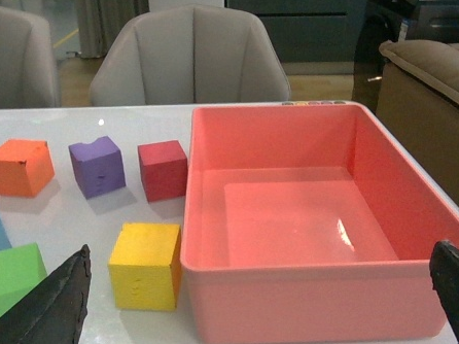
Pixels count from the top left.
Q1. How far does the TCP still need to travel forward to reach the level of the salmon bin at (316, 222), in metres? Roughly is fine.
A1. Roughly 0.34 metres

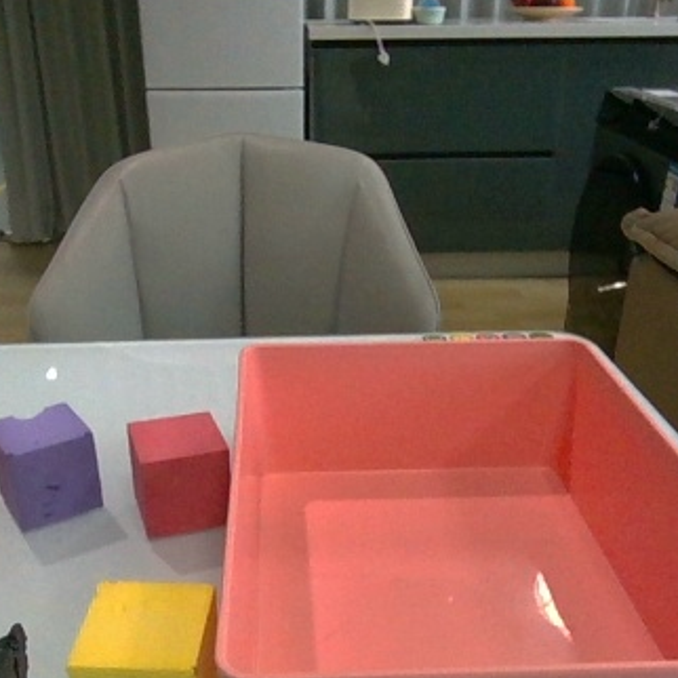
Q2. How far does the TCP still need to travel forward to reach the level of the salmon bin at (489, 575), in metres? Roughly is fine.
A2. Roughly 0.34 metres

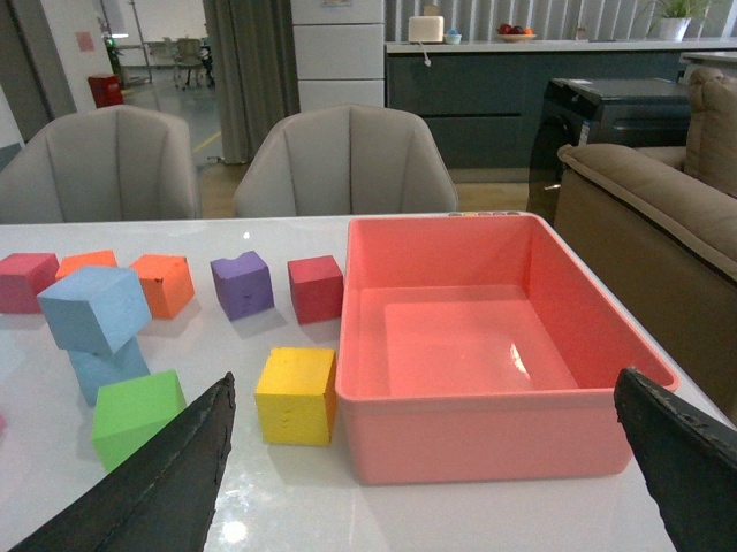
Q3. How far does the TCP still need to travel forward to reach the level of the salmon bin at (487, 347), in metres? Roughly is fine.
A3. Roughly 0.34 metres

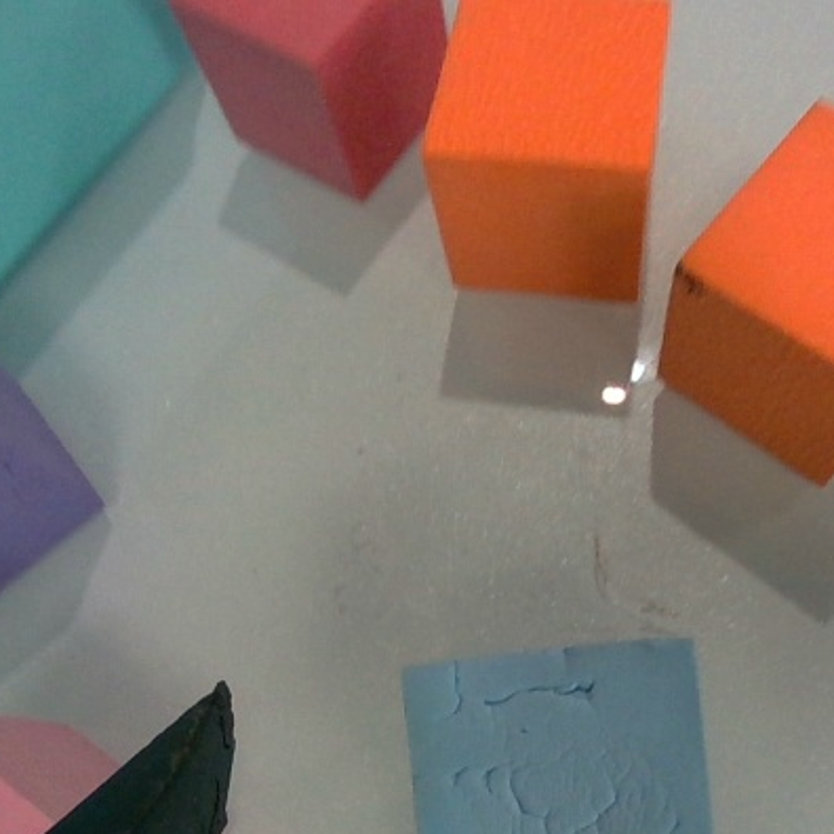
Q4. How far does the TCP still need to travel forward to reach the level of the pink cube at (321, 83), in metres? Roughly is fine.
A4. Roughly 0.19 metres

